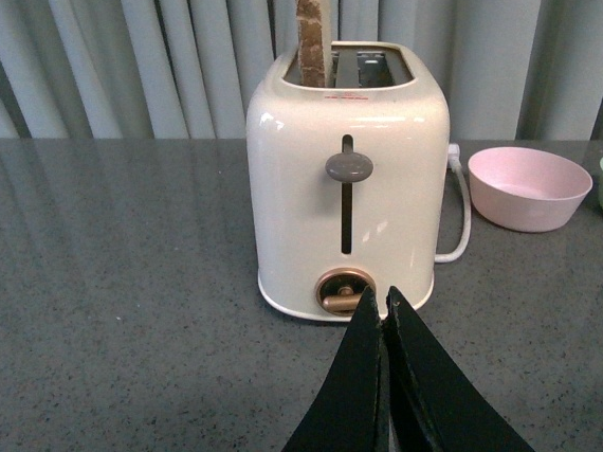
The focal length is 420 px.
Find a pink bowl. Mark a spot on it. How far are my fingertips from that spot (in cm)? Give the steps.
Where the fingertips would meet: pixel (371, 293), depth ≈ 10.2 cm
Pink bowl: pixel (518, 203), depth ≈ 38.2 cm
Forward = object depth - fingertip depth = 38.2 - 10.2 = 28.0 cm
Right of the fingertips ≈ 15.9 cm
Down from the fingertips ≈ -2.2 cm
Distance = √(forward² + right² + down²) = √(28.0² + 15.9² + (-2.2)²) = 32.3 cm
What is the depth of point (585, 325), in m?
0.30
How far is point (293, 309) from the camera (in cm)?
28.7
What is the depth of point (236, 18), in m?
0.53
